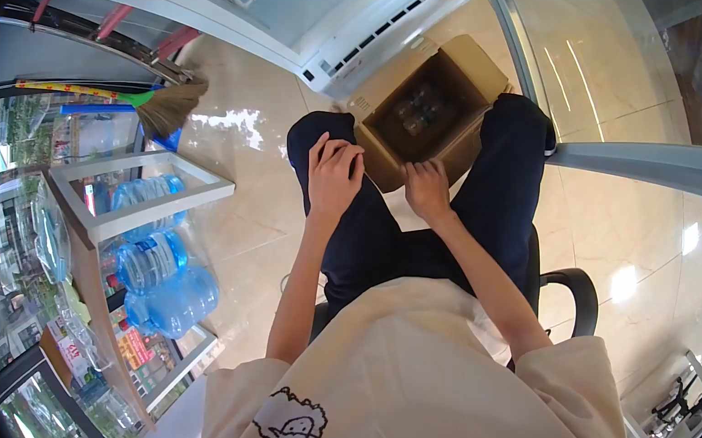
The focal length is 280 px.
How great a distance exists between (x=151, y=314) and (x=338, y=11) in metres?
1.308

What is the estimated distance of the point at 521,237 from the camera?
423 mm

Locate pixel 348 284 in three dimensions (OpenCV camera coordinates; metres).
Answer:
(-0.006, 0.124, 0.523)

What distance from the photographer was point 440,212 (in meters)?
0.495

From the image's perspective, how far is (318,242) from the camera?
1.495 ft

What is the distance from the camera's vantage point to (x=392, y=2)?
51.1 cm

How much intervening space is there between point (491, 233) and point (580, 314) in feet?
0.826

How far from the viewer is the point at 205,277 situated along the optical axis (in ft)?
4.041

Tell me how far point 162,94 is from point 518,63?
4.371ft

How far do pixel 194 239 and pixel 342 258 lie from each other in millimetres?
1051

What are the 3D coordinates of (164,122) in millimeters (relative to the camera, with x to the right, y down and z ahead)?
(-923, -460, 1076)

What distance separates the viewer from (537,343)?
287mm

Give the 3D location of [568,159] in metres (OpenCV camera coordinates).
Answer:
(0.377, -0.105, 0.371)

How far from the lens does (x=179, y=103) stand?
103.6 cm

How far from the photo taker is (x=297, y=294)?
423 millimetres

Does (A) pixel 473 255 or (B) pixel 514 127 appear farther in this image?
(A) pixel 473 255

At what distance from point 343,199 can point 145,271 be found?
42.20 inches

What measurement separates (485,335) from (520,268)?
0.141m

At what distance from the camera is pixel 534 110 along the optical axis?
0.372 meters
